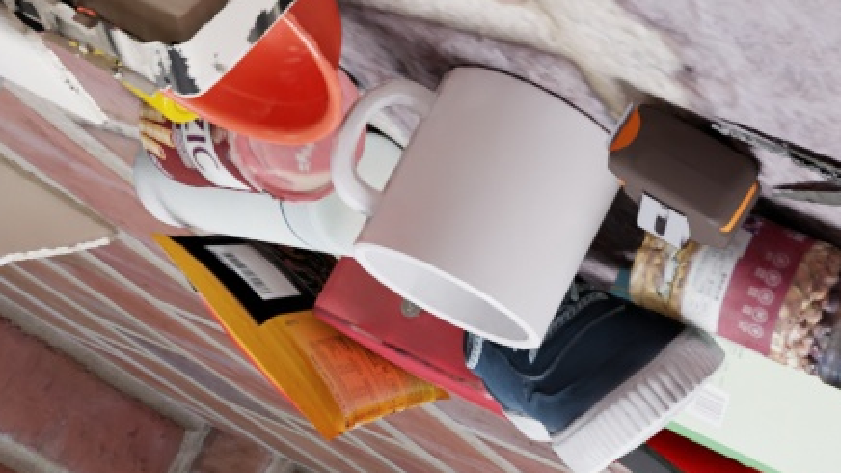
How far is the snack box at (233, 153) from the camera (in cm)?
88.4
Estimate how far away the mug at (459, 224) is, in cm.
76.8
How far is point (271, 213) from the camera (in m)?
0.971
